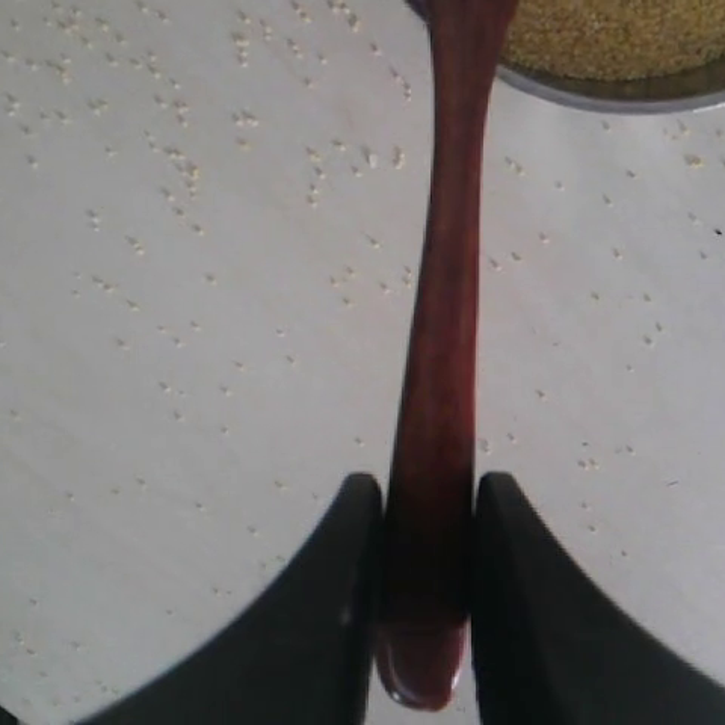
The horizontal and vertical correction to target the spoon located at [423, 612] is 0.001 metres left and 0.001 metres down.
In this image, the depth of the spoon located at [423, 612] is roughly 0.104 metres.
